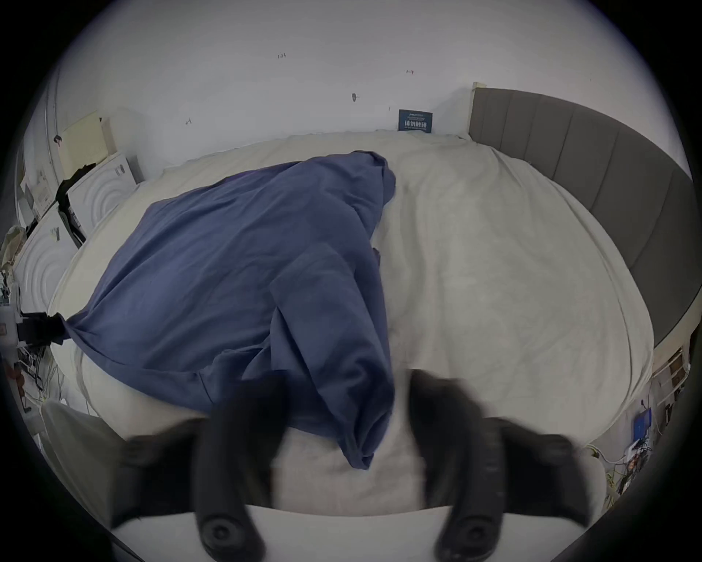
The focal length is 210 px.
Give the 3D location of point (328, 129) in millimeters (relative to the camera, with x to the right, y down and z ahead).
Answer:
(-116, -786, 884)

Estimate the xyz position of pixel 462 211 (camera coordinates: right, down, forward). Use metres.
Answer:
(0.197, -0.124, 0.321)

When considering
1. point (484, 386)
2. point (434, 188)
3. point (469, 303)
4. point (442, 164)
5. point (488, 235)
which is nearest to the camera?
point (484, 386)

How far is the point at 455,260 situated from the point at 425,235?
5.9 centimetres

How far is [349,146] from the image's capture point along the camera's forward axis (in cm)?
58.5

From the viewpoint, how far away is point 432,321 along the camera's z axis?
8.11 inches

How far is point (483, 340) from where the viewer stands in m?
0.186

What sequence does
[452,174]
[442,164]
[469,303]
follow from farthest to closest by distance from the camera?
[442,164] > [452,174] > [469,303]

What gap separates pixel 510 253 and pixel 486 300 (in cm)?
11.6

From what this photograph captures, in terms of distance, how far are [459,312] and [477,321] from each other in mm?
24

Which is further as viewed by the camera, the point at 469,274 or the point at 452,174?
the point at 452,174

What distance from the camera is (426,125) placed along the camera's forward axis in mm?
841

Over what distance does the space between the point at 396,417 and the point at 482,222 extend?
0.324 meters

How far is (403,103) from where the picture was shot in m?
0.766

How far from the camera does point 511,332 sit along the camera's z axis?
0.187m

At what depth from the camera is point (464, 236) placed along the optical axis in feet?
0.929

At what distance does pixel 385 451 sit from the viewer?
13.2cm

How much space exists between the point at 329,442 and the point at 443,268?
232 mm

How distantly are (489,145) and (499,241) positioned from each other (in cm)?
67.2

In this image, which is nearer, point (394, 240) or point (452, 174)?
point (394, 240)

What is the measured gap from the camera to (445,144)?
62.0 centimetres

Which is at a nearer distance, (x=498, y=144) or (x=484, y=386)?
(x=484, y=386)

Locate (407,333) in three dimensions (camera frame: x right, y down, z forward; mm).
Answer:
(57, 52, 199)
